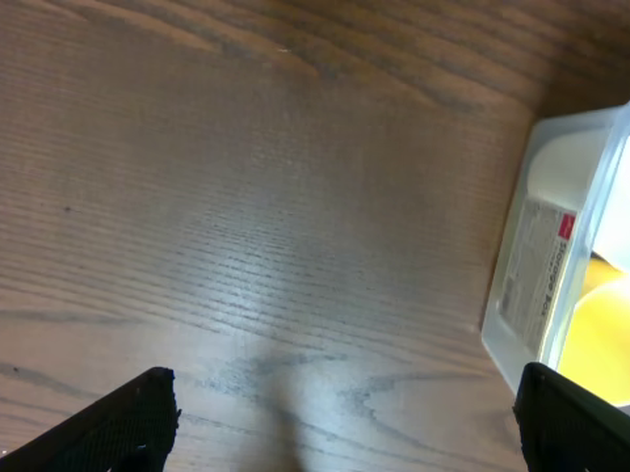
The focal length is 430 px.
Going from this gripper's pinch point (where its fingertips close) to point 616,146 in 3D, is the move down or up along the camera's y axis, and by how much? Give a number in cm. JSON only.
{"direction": "up", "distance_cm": 7.3}

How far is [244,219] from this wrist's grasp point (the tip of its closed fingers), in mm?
196

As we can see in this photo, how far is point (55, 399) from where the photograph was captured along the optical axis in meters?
0.31

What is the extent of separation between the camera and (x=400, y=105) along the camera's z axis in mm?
263

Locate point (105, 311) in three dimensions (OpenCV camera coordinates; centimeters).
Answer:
(-14.0, 5.1, 29.3)

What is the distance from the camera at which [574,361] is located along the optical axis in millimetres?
242

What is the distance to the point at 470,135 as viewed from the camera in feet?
0.88

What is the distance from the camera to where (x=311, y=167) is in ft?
0.89

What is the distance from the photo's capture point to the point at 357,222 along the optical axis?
0.923 feet

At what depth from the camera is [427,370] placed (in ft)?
1.02

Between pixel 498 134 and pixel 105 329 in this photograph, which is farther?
pixel 105 329

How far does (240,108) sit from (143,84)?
0.190 feet

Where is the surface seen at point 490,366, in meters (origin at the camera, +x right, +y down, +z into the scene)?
(0.132, 0.098, 0.312)

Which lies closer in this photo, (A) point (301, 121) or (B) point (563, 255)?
(B) point (563, 255)

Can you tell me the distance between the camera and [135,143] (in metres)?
0.27

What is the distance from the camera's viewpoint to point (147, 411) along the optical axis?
0.276 feet

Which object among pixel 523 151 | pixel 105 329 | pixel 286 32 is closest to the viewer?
pixel 286 32

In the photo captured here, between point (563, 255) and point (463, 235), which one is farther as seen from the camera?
point (463, 235)

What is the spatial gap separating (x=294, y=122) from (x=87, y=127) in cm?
12.4

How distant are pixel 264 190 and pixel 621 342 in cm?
23.1

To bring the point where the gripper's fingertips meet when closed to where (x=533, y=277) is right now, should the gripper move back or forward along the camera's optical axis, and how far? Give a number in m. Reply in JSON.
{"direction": "forward", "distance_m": 0.138}

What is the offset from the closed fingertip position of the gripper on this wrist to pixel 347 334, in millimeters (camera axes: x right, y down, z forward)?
(19, 36, 207)

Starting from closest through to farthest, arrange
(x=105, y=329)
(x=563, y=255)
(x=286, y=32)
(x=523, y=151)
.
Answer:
1. (x=563, y=255)
2. (x=286, y=32)
3. (x=523, y=151)
4. (x=105, y=329)

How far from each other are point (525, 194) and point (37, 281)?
32.3 cm

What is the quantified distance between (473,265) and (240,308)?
0.536 feet

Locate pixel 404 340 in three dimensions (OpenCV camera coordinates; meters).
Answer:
(0.065, 0.075, 0.305)
